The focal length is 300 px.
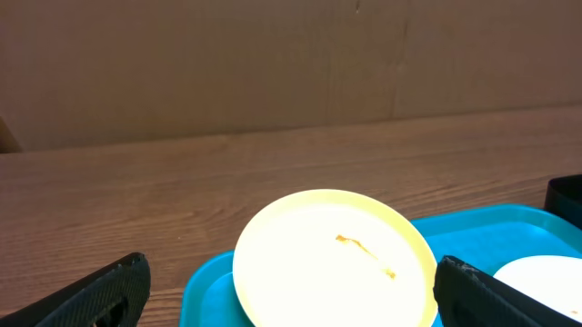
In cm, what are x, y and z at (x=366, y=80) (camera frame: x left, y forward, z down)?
(-14.5, 58.5, -16.7)

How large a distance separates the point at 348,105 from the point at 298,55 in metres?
0.15

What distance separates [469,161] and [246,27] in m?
0.43

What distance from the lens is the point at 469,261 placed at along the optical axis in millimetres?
297

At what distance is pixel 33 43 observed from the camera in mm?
490

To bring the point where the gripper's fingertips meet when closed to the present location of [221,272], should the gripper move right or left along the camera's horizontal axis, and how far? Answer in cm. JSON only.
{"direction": "left", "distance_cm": 7.1}

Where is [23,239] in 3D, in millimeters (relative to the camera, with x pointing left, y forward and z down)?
(332, 360, 92)

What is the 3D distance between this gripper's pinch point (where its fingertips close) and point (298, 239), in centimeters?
21.8

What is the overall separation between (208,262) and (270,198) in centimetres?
13.6

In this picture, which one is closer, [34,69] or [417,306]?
[417,306]

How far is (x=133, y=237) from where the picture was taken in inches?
13.90

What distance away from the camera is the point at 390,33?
543 mm

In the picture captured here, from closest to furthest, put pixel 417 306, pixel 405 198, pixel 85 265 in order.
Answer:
pixel 417 306 < pixel 85 265 < pixel 405 198

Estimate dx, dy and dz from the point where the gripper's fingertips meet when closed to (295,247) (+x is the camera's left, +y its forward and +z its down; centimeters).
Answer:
(-0.3, 20.7, 5.1)

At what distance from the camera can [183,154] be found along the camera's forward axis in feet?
1.76

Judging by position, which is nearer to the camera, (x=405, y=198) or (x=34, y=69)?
(x=405, y=198)

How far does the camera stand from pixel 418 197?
0.39 meters

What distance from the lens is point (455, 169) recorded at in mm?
449

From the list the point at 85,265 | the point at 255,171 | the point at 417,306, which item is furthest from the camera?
the point at 255,171

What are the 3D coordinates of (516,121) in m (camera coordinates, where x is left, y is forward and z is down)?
(-0.454, 0.592, -0.088)

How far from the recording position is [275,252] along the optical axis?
294 mm

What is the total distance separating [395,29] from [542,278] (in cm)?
44.8

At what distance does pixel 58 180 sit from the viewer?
477mm

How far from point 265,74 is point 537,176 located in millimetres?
466

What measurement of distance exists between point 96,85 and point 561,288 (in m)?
0.71

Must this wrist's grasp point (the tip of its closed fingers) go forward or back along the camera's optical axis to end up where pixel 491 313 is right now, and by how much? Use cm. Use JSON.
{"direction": "back", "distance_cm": 2.6}

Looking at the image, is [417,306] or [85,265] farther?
[85,265]
